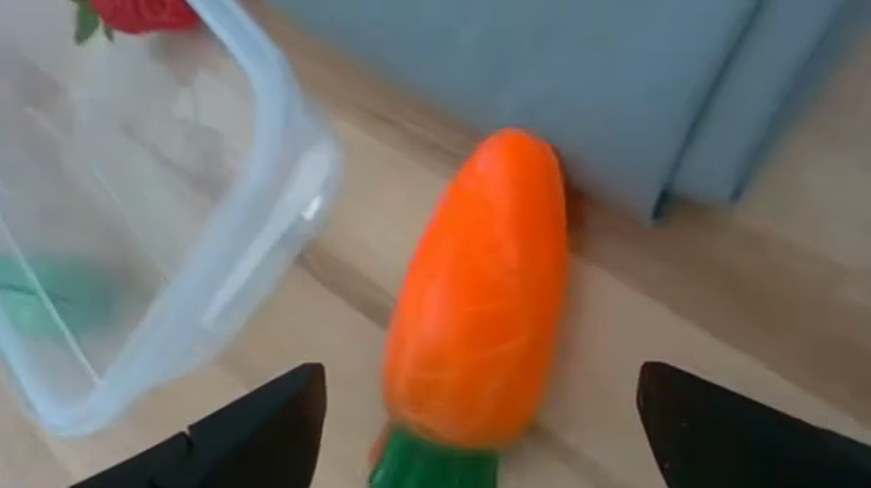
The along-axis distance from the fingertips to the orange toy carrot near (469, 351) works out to 0.2 in.
